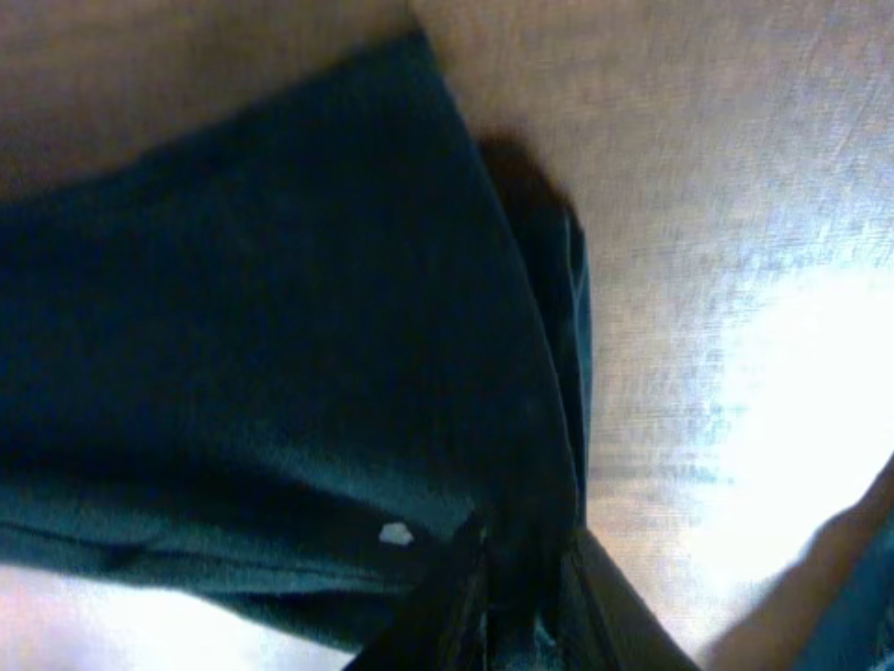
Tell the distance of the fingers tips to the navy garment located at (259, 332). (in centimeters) about 13.4 centimeters
